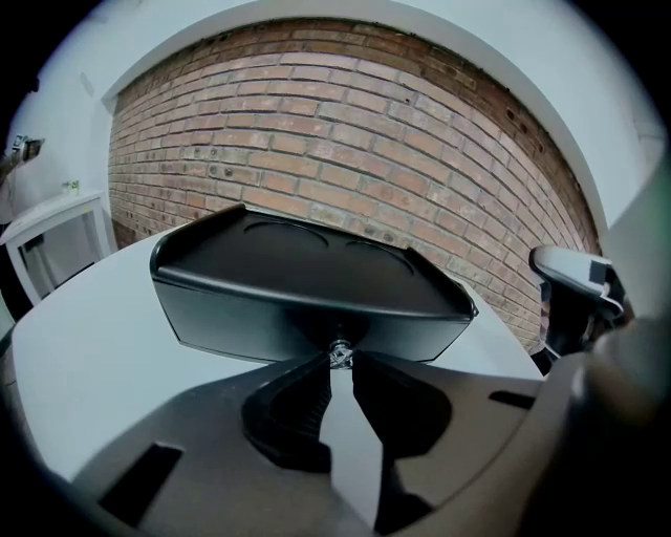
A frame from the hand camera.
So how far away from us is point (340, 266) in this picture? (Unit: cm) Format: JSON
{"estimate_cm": 13.3}
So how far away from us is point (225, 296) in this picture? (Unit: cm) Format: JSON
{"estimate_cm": 8.9}
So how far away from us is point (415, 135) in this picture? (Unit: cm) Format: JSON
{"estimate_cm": 32.8}
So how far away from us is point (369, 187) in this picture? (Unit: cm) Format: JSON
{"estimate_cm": 40.9}
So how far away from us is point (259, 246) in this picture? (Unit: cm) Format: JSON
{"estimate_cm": 12.5}
